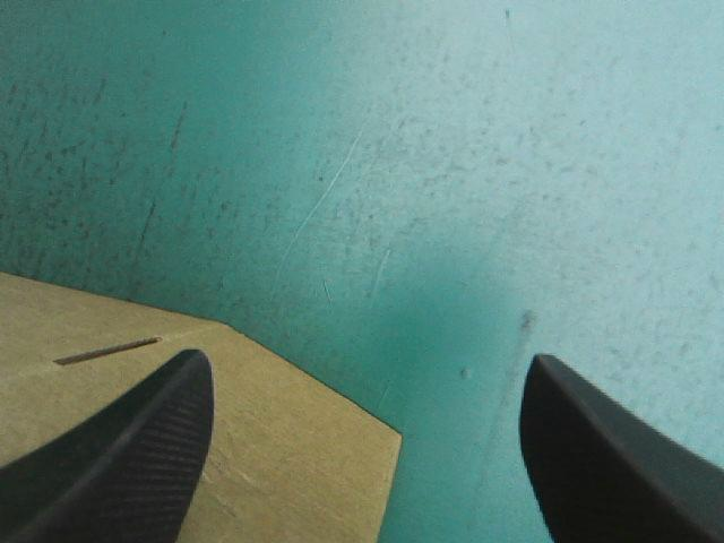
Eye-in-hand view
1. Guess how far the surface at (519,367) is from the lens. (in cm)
25.9 cm.
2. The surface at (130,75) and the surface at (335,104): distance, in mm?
109 mm.
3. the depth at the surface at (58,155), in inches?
11.6 in.
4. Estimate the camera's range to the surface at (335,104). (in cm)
27.3 cm.
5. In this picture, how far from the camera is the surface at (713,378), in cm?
24.6 cm.
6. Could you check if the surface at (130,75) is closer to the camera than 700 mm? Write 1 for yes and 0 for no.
1
